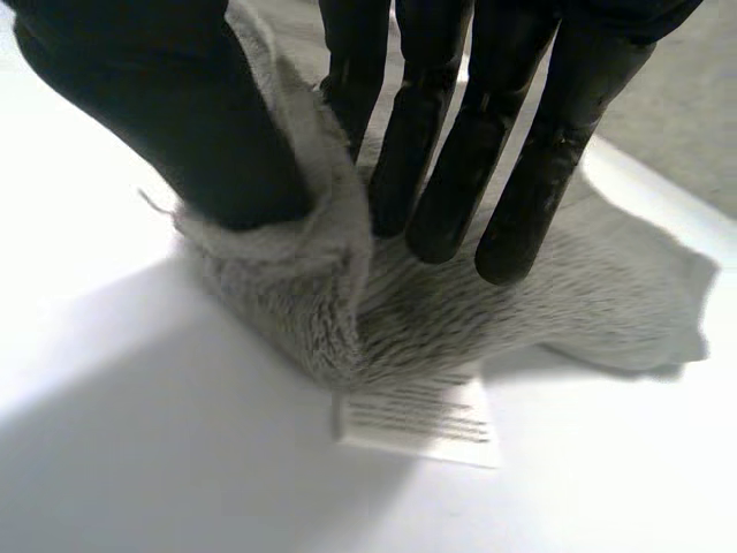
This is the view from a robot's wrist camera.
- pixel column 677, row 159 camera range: 618 millimetres
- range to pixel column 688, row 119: 597 millimetres
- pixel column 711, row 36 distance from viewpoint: 558 millimetres
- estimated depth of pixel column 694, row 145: 603 millimetres
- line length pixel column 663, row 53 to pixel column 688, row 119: 92 millimetres
